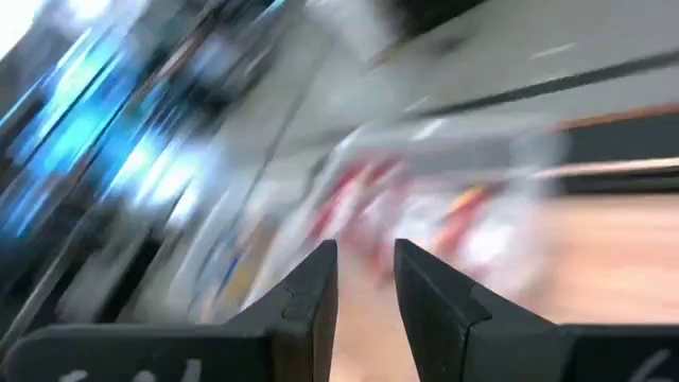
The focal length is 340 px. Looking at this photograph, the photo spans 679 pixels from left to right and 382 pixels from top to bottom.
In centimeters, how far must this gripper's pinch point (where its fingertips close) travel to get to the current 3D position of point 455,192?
35.8

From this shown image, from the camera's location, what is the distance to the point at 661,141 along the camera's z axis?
34.6cm

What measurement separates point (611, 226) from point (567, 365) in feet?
1.271

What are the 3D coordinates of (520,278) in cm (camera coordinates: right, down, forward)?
(19.7, 9.1, 36.9)

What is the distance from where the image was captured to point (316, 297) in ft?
0.220

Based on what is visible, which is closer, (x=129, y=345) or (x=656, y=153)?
(x=129, y=345)

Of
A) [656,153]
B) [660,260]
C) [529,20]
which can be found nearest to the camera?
[660,260]

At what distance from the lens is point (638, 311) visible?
293 millimetres

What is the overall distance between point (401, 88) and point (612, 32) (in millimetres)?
1083

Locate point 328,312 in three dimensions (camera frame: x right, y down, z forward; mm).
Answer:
(-2, 26, 76)

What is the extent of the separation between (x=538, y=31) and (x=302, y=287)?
6.929 ft

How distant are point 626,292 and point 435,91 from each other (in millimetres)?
1843

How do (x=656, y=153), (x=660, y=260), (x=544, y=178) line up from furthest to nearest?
(x=544, y=178), (x=656, y=153), (x=660, y=260)

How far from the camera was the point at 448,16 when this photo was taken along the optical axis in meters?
2.238

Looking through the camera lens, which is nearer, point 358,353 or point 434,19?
point 358,353

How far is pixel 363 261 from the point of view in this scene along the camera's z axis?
1.328 feet

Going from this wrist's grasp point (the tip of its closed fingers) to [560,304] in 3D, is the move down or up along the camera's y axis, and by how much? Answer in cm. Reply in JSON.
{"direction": "down", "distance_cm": 8.8}

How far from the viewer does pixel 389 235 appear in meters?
0.426

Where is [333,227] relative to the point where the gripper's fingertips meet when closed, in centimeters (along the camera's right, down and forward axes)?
(-1.6, 2.3, 31.9)

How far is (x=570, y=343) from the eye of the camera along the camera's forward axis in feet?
0.125

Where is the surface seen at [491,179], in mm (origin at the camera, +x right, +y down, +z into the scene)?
(193, -18, 431)

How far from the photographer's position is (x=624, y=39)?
1.399m

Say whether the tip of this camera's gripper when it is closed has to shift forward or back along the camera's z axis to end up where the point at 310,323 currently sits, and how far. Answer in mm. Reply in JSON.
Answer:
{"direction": "back", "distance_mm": 51}

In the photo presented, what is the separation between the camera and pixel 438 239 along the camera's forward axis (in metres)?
0.415

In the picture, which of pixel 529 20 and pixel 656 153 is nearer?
pixel 656 153

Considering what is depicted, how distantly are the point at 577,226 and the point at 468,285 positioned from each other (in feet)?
1.186

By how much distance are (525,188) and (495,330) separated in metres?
0.418
